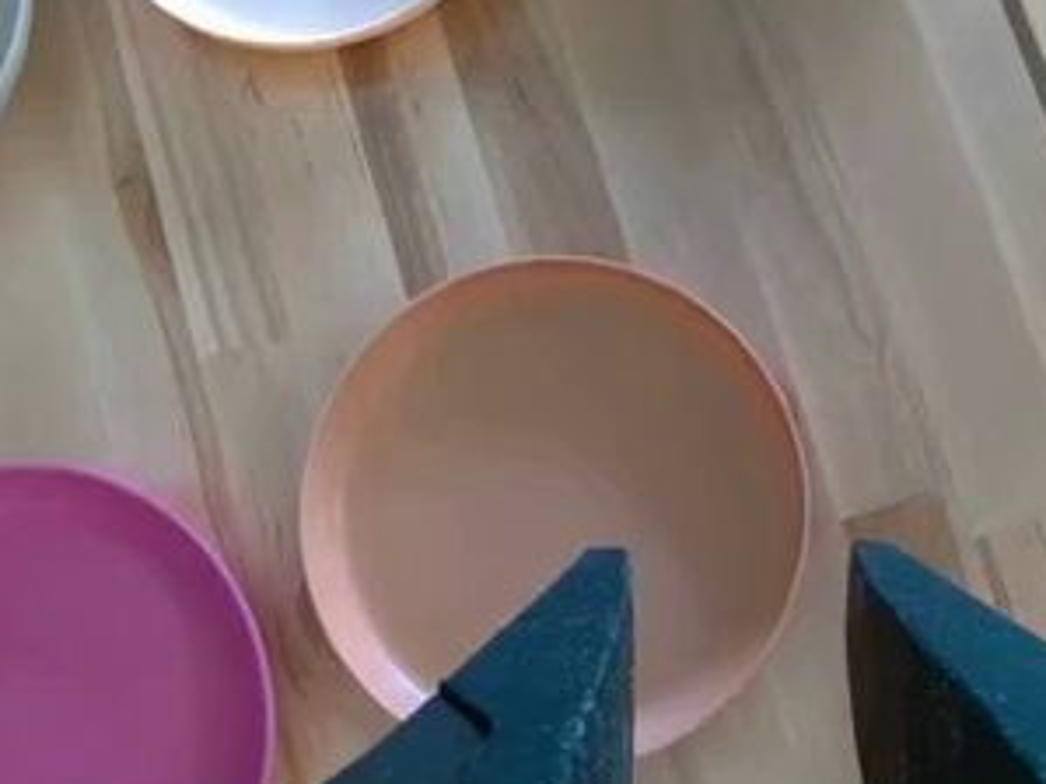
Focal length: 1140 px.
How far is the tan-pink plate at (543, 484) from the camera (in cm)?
42.4
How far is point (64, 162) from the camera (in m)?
0.466
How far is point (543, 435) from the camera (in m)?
0.434
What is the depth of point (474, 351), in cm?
43.8
